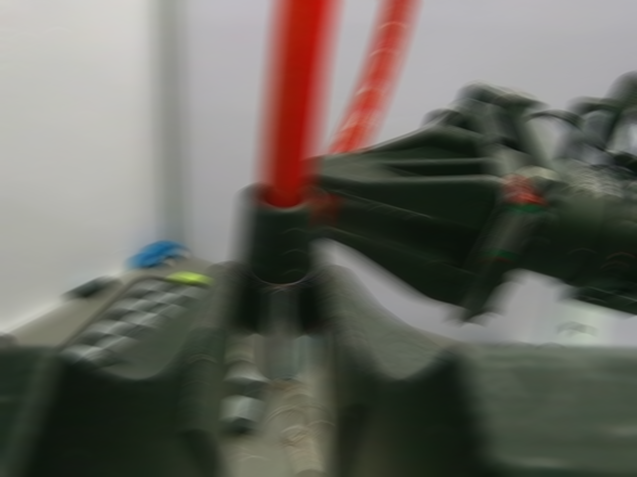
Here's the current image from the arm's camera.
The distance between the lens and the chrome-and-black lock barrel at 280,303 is 12.7 cm.
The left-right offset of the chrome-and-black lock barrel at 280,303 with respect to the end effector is 0.2 cm to the right.
